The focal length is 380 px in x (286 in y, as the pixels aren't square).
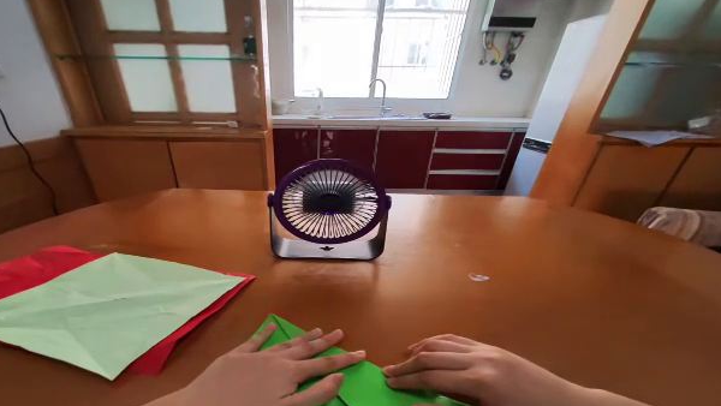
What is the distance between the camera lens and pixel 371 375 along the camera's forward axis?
296 mm

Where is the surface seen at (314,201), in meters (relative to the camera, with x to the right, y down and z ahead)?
(-0.064, 0.000, 0.530)

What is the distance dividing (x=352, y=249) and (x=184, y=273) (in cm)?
23.9

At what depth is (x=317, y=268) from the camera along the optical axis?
501 mm

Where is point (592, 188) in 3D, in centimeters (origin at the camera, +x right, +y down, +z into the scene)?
(106.6, -6.3, 198.5)

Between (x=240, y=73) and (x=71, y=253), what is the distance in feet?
5.22

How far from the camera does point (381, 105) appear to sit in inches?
139.32

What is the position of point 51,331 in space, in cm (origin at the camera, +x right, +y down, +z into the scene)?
(-30.1, 16.2, 31.6)

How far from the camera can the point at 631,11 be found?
186.4 cm

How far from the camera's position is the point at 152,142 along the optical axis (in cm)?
168.1

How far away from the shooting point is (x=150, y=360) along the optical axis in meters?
0.28

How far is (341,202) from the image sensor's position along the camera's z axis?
0.54 meters

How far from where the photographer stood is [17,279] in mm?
405

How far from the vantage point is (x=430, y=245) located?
642 mm
